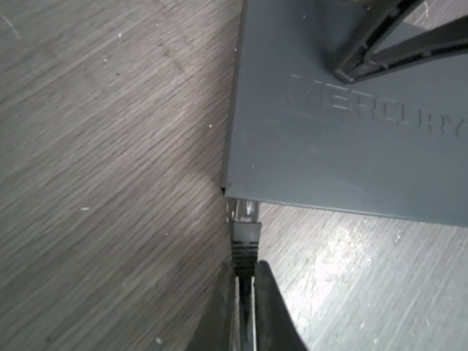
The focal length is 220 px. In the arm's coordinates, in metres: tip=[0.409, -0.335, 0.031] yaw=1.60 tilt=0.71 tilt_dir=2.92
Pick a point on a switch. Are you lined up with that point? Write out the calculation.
Switch: at (363, 152)
Where the gripper would land if lowered vertically: (240, 276)
Offset right in the image ≈ 0.062 m
Offset up in the image ≈ 0.051 m
Image right, in the arm's axes = (cos(yaw), sin(yaw)) = (cos(1.60), sin(1.60)) = (-0.029, 1.000)
Image up, in the arm's axes = (-sin(yaw), cos(yaw)) = (-1.000, -0.029)
Move = offset right * image right + offset up * image up = 0.062 * (-0.029, 1.000) + 0.051 * (-1.000, -0.029) = (-0.053, 0.061) m
Goal = tip + move = (0.409, -0.335) + (-0.053, 0.061) = (0.356, -0.274) m
Length of the move = sqrt((-0.053)^2 + 0.061^2) = 0.081 m
Lined up (within 0.02 m)? 0.081 >= 0.02, so no
